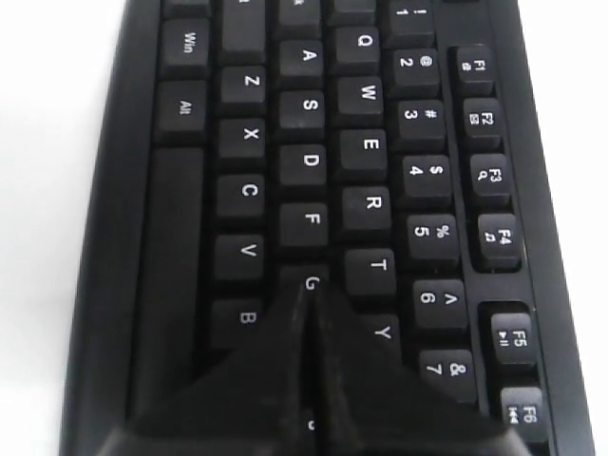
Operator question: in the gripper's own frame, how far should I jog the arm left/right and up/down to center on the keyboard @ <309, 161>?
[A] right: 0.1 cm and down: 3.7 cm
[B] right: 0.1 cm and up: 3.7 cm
B
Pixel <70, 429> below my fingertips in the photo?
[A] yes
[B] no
A
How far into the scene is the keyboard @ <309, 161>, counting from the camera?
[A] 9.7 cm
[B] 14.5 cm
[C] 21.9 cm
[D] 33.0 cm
B
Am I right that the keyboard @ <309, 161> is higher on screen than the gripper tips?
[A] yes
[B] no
A
